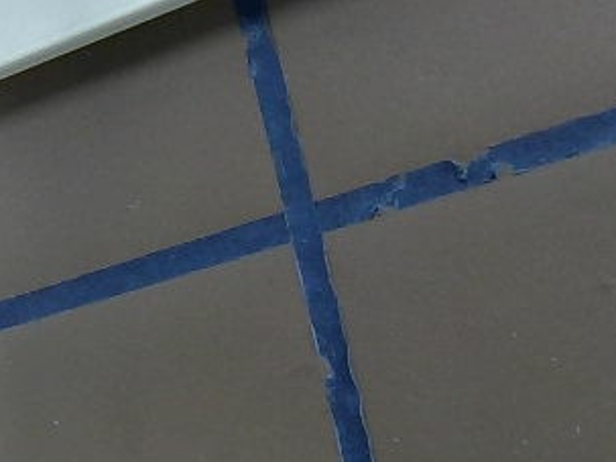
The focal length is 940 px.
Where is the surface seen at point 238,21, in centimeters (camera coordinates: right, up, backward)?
(-2.2, 6.5, -30.3)

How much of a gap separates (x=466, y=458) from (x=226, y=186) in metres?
0.111

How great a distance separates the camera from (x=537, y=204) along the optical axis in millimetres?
264

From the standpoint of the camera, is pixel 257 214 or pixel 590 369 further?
pixel 257 214

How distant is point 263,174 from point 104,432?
0.322 ft

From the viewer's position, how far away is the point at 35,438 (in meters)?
0.310

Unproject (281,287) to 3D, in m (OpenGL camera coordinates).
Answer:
(-0.008, -0.017, -0.287)

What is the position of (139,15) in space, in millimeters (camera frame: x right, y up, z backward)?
(-53, 67, -304)

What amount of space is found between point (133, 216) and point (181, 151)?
0.027m

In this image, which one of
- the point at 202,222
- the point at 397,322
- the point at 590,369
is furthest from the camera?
the point at 202,222

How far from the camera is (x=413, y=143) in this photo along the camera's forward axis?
10.95 inches

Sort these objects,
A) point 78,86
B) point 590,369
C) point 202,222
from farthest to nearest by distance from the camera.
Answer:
1. point 78,86
2. point 202,222
3. point 590,369

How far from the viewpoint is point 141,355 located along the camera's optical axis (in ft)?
0.985

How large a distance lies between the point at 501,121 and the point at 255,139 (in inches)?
2.98

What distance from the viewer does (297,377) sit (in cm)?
28.1

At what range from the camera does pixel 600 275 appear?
10.05 inches

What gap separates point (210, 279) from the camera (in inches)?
11.62

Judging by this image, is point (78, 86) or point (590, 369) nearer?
point (590, 369)

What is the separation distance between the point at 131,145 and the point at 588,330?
0.155m

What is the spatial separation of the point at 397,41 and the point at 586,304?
9.5 cm

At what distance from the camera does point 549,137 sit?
26.5 cm

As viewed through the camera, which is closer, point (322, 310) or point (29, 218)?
point (322, 310)

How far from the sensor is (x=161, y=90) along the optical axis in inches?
12.17
